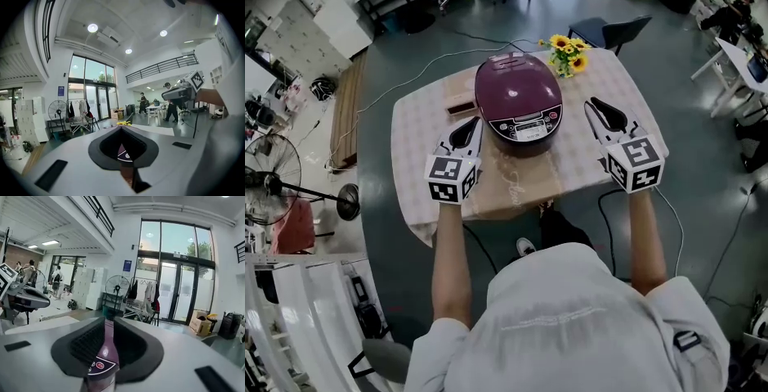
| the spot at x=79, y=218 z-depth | 1.27 metres |
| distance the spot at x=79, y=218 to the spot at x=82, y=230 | 0.37 metres |
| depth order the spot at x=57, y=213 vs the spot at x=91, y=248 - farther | the spot at x=91, y=248 |
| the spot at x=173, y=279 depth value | 3.19 metres |
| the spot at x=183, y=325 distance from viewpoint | 3.13 metres |
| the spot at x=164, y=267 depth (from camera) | 3.23 metres |
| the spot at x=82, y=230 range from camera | 1.63 metres |
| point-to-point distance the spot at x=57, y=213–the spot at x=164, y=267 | 3.99 metres |
